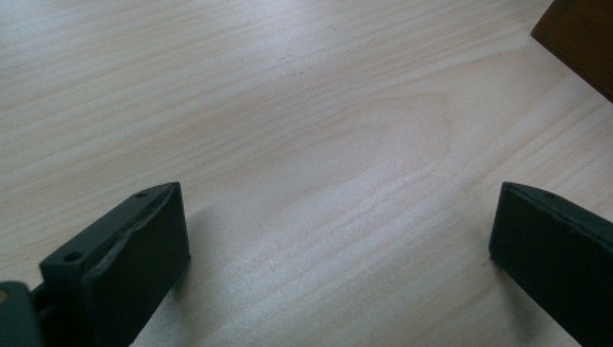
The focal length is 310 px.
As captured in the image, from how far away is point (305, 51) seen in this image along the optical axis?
138mm

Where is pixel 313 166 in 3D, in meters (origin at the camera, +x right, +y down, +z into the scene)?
(0.002, -0.002, 0.113)

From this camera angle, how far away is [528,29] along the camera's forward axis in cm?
14.4

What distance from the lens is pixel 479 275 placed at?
0.312 ft

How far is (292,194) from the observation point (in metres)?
0.11

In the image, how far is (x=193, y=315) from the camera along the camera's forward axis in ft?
0.30

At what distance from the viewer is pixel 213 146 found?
116 millimetres

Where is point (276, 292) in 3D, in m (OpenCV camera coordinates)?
(-0.009, 0.036, 0.095)

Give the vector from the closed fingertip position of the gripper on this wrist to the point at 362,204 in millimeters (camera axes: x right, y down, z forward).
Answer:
(9, 3, -7)

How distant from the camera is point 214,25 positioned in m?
0.15

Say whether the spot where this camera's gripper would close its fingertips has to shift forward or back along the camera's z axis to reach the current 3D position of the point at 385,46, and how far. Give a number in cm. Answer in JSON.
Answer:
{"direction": "forward", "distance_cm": 2.5}

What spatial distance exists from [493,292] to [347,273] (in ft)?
0.14

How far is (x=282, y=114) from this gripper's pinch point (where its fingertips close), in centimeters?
3.7

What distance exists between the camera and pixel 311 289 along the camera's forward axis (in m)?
0.10

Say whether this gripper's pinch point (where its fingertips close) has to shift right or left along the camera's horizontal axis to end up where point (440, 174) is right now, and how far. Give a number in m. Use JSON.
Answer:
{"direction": "right", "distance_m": 0.038}

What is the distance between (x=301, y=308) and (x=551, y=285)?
0.205 ft

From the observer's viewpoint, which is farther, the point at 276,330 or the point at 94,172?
the point at 94,172

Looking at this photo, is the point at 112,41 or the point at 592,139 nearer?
the point at 592,139

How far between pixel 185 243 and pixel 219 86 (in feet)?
0.22

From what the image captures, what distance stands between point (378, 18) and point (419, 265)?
0.11 meters

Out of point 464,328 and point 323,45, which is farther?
point 323,45

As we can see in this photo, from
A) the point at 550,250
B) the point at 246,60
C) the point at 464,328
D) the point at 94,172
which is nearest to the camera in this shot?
the point at 550,250

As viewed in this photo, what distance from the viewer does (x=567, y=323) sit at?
0.215 ft

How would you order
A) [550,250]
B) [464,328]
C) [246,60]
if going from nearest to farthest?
[550,250]
[464,328]
[246,60]

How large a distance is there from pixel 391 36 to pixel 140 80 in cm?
11.1

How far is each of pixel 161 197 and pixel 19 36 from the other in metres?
0.13

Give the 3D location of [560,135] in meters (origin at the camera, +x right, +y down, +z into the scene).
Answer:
(0.096, -0.015, 0.118)
